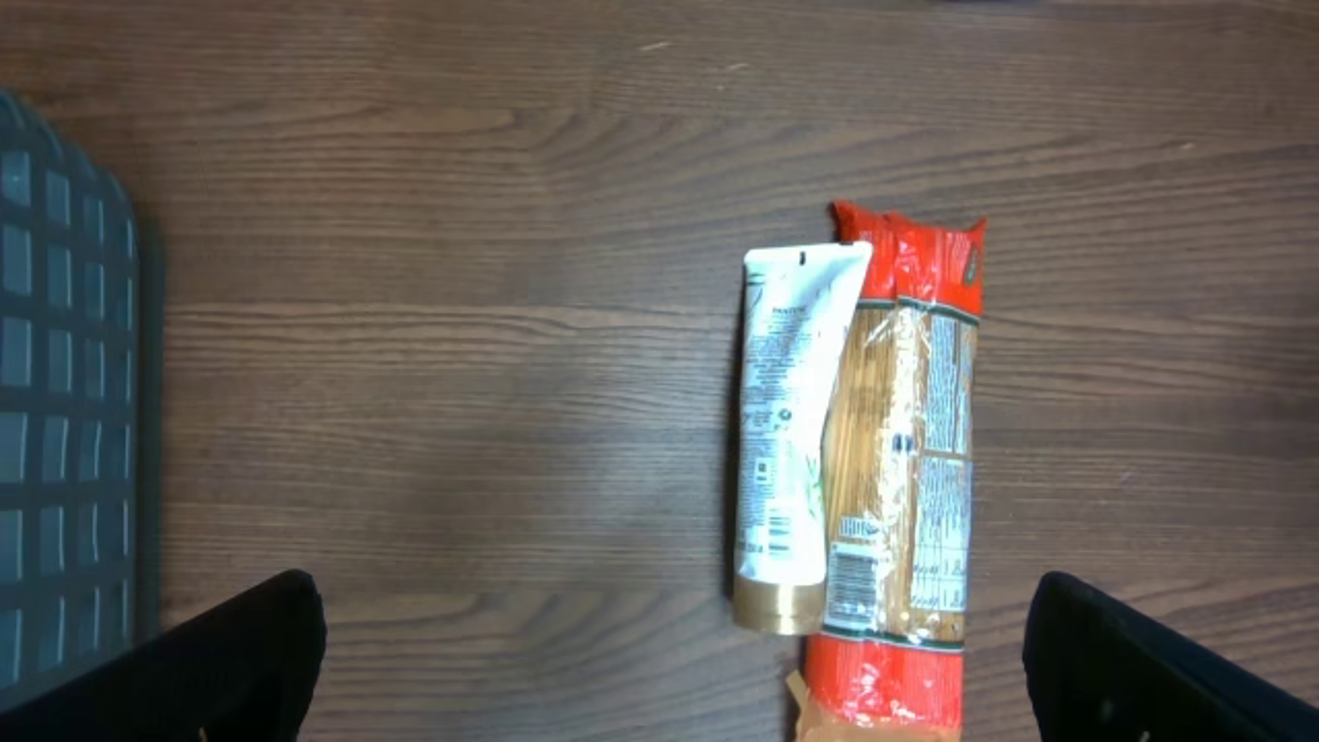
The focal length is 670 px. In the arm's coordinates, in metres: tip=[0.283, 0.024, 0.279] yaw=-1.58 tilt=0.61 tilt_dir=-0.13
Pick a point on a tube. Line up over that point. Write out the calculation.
Tube: at (804, 279)
Spot straight below the gripper: (614, 509)
Error right in the image ≈ 0.102 m
Error up in the image ≈ 0.128 m
Image right, in the arm's axes = (cos(yaw), sin(yaw)) = (cos(-1.58), sin(-1.58)) = (-0.009, -1.000)
Image up, in the arm's axes = (-sin(yaw), cos(yaw)) = (1.000, -0.009)
Move = error right · image right + error up · image up = 0.102 · (-0.009, -1.000) + 0.128 · (1.000, -0.009) = (0.127, -0.103) m
Target = tip + move = (0.283, 0.024) + (0.127, -0.103) = (0.410, -0.079) m
Distance to move = √(0.127² + (-0.103)²) = 0.164 m
Lined up before moving (within 0.02 m)? 0.164 ≥ 0.02, so no
